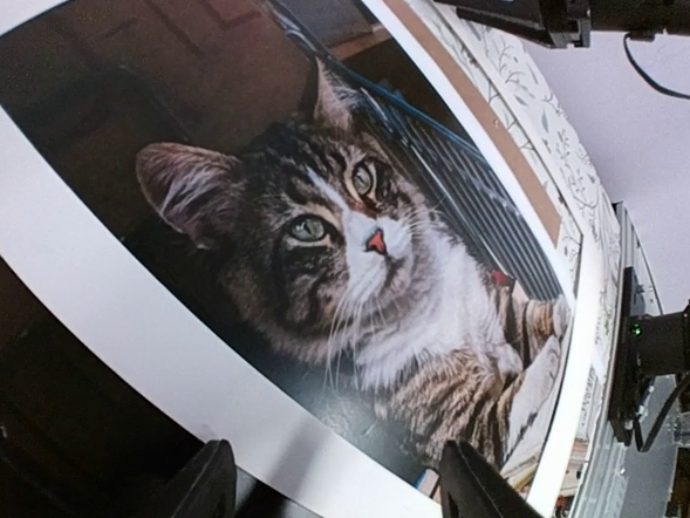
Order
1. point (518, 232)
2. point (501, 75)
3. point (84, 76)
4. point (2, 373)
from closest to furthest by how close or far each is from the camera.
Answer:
point (2, 373) → point (84, 76) → point (518, 232) → point (501, 75)

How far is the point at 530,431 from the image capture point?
186mm

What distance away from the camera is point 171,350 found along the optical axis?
95mm

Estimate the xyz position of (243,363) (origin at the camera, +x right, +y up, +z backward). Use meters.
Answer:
(-0.028, -0.029, -0.106)

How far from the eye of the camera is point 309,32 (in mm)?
154

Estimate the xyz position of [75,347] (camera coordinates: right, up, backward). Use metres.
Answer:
(-0.065, -0.021, -0.080)

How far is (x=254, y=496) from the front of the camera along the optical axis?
0.321 feet

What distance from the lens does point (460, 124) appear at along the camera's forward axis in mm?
206

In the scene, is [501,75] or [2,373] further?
[501,75]

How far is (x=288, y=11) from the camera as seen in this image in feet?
0.492

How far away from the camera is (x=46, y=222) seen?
81 mm

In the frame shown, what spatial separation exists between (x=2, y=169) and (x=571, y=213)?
14.03 inches

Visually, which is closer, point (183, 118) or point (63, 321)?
point (63, 321)

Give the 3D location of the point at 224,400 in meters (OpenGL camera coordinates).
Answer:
(-0.033, -0.038, -0.100)

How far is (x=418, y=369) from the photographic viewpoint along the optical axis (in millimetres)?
146

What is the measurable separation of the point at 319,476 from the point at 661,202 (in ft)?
1.820

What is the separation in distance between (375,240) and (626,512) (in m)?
0.420

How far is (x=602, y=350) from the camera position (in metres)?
0.284

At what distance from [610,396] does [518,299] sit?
0.191 meters

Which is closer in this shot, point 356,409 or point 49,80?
point 49,80

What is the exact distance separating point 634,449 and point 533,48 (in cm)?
44.2

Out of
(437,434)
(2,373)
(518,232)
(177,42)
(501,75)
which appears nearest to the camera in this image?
(2,373)

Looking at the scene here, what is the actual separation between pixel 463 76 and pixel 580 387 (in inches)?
8.88
